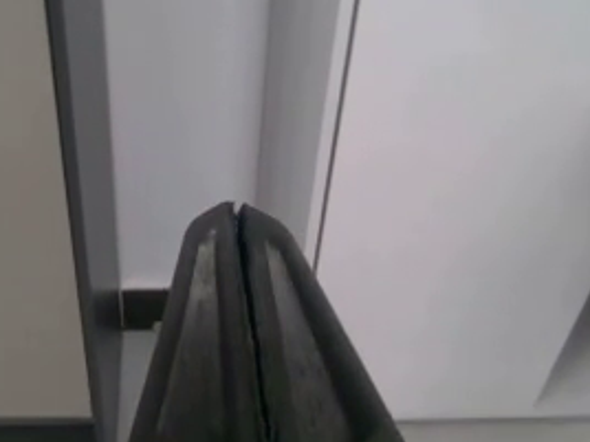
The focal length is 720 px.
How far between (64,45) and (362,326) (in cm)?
38.8

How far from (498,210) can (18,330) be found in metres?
0.456

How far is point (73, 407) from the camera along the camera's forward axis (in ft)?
2.412

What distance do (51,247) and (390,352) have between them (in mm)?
357

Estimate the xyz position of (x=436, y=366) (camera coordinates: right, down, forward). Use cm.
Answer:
(14.4, 15.2, 77.4)

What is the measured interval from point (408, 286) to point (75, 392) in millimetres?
354

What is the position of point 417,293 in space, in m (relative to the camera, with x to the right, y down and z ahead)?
(0.112, 0.070, 0.708)

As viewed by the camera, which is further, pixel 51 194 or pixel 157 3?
pixel 157 3

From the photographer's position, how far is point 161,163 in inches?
36.14

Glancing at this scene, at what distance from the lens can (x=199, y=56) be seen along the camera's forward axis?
84.7cm

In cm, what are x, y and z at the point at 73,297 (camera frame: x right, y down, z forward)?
(-20.8, 7.2, 65.2)

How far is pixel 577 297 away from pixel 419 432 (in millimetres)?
298

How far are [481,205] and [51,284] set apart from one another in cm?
38.9

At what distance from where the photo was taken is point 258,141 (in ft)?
3.018

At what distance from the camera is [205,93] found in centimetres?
87.3

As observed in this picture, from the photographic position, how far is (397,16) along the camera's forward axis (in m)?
0.548

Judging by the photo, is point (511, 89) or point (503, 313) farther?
point (503, 313)

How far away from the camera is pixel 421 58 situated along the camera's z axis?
0.569m

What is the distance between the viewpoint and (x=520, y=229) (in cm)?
68.1

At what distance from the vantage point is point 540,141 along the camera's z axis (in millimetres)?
630

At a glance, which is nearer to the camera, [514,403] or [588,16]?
[588,16]
